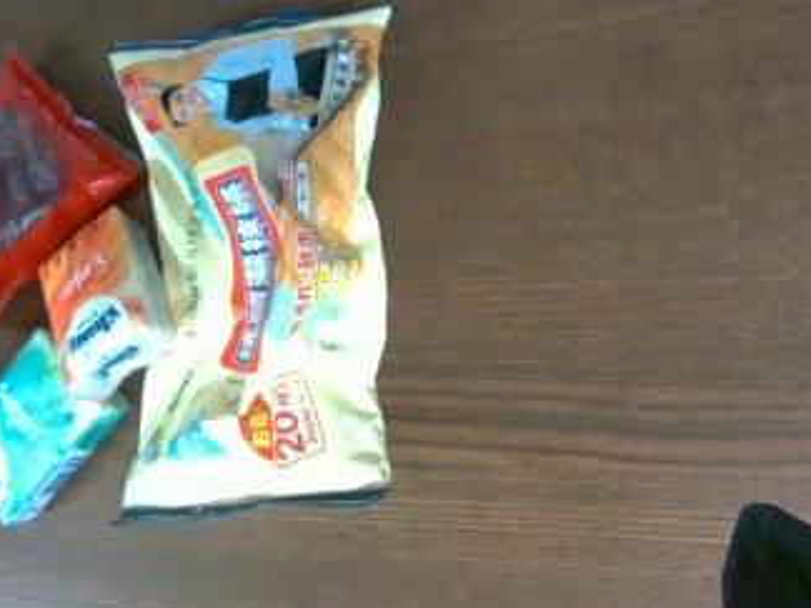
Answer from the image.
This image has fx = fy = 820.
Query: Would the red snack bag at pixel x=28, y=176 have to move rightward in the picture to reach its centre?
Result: Yes.
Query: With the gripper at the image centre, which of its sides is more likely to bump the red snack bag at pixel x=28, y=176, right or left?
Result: Left.
